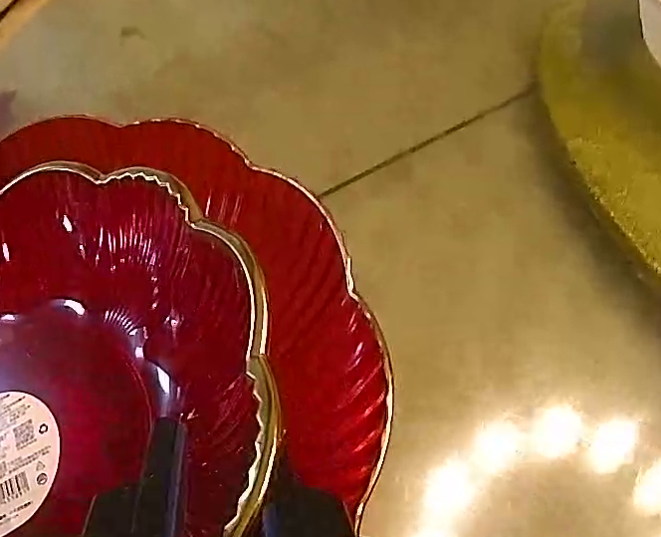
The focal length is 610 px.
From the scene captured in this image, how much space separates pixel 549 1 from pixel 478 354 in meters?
0.25

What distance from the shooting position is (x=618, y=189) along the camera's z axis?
0.24 metres

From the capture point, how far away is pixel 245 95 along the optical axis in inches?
12.34

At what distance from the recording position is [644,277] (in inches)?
8.77

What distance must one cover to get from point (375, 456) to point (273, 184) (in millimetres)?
78

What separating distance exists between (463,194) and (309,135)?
0.08 m

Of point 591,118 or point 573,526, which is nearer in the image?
point 573,526

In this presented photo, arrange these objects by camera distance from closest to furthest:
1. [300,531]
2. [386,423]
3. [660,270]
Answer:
[300,531] < [386,423] < [660,270]

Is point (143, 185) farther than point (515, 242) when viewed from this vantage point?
No

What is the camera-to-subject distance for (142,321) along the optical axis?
6.30 inches

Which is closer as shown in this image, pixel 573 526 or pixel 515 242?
pixel 573 526

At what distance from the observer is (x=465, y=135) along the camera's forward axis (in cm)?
28.8

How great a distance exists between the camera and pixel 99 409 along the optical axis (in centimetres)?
15.0

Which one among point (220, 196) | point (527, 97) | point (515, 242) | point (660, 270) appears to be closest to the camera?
point (220, 196)

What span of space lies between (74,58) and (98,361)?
25.5 centimetres

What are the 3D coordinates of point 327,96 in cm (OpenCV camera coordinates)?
(0.0, -8.8, 30.8)

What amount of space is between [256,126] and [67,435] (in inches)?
7.63

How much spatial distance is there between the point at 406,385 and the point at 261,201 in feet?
0.31

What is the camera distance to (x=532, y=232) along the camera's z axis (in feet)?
0.83

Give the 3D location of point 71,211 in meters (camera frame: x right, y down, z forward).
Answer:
(-0.075, -0.017, 0.166)

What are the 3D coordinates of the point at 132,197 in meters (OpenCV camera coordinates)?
(-0.053, -0.019, 0.158)

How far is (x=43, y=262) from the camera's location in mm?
169

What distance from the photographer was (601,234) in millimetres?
250
